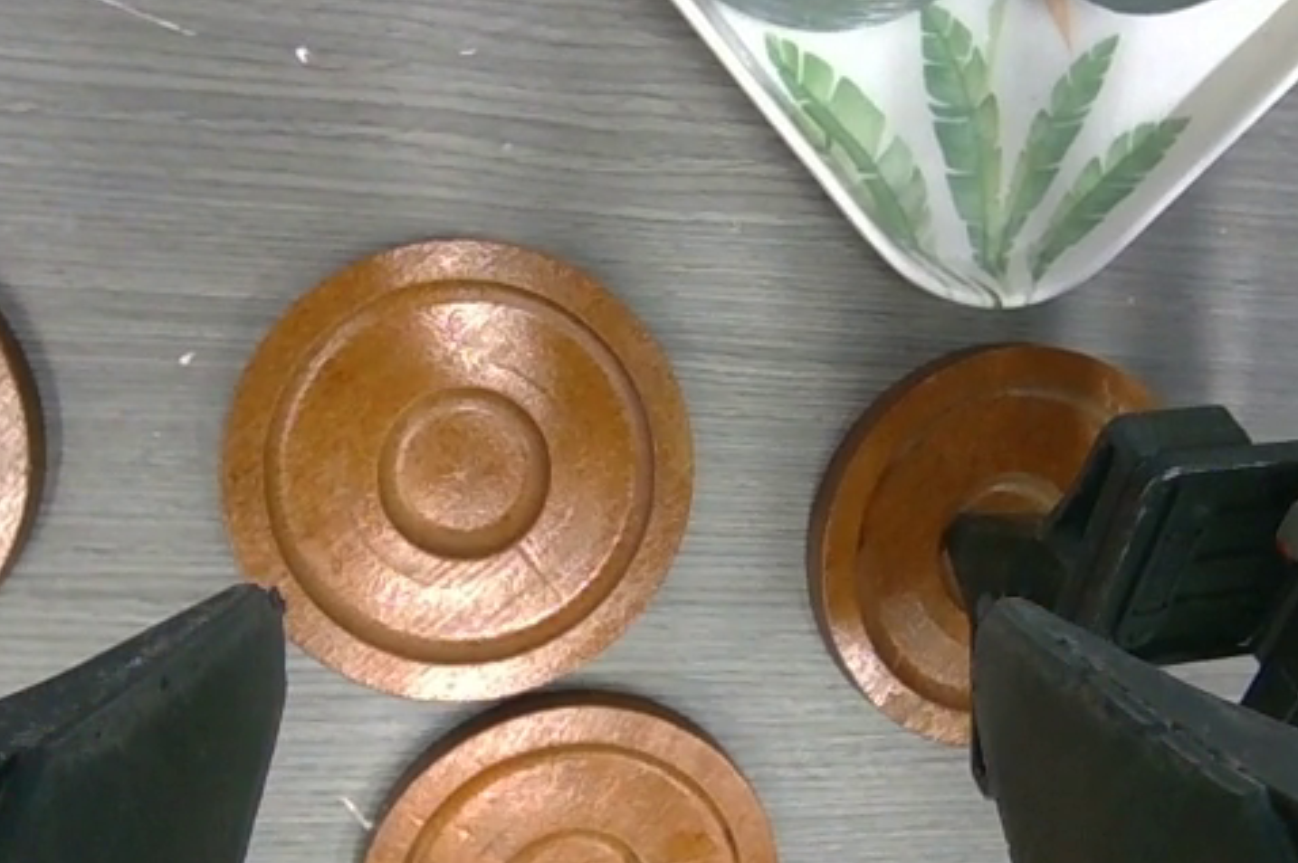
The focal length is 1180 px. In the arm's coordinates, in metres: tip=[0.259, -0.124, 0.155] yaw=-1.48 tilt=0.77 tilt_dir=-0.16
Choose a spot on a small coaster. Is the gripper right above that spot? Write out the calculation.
Small coaster: pixel (571, 853)
Going straight down, the gripper lands at: (502, 483)
Error right in the picture ≈ 0.016 m
Error up in the picture ≈ -0.097 m
Picture right, in the arm's axes = (cos(yaw), sin(yaw)) = (cos(-1.48), sin(-1.48)) = (0.091, -0.996)
Picture up, in the arm's axes = (-sin(yaw), cos(yaw)) = (0.996, 0.091)
Move = error right × picture right + error up × picture up = 0.016 × (0.091, -0.996) + (-0.097) × (0.996, 0.091) = (-0.095, -0.025) m
Goal = tip + move = (0.259, -0.124) + (-0.095, -0.025) = (0.164, -0.149) m
Distance to move = √((-0.095)² + (-0.025)²) = 0.098 m
Lined up (within 0.02 m)? 0.098 ≥ 0.02, so no
